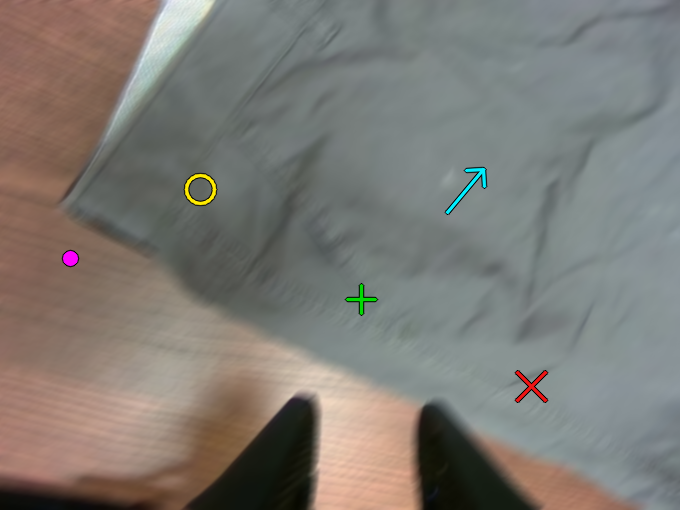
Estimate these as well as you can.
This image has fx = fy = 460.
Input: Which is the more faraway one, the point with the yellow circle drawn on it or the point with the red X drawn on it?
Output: the point with the red X drawn on it
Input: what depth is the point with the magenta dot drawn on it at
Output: about 259 mm
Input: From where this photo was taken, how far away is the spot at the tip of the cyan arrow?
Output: about 253 mm
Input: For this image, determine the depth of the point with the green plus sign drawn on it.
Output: about 262 mm
